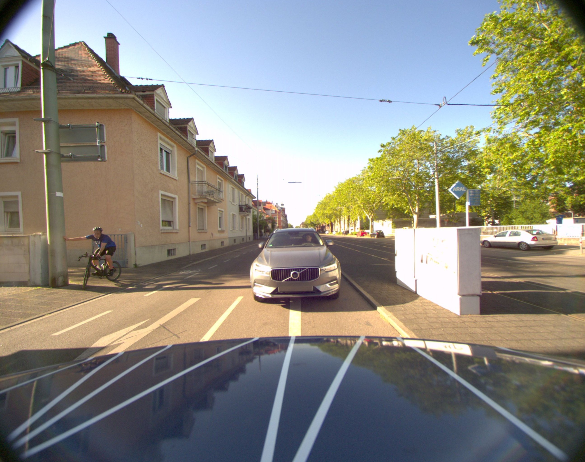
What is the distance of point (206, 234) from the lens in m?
16.8

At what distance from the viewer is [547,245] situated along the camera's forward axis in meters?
13.1

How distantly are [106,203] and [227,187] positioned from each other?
13.4 metres

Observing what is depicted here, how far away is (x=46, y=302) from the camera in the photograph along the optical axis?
16.9ft

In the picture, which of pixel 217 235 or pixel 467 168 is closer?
pixel 217 235

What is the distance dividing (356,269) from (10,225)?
15984mm

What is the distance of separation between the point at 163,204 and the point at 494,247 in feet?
80.1

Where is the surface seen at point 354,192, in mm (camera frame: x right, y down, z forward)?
(12275, -8241, 41781)

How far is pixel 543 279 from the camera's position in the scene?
5807mm

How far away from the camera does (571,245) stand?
47.6ft

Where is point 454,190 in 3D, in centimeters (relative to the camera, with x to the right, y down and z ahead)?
(1845, -492, 2360)

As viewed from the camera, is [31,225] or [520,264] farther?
[31,225]

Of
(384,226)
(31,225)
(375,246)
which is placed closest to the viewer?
(31,225)

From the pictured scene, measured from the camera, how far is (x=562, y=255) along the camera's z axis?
11.9m

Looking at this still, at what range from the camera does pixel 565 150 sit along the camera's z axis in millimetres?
11605

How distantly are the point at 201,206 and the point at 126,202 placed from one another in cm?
688

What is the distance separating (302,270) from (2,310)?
268 inches

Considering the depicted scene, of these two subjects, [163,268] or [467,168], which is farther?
[467,168]

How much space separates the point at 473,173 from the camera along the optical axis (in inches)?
970

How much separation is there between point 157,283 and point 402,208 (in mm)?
40960

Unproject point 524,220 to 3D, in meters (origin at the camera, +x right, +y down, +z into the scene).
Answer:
(24.81, -1.32, 22.10)

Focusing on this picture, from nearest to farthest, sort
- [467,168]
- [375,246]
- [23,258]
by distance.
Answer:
[23,258] → [375,246] → [467,168]

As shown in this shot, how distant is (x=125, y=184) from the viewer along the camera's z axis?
9193 millimetres
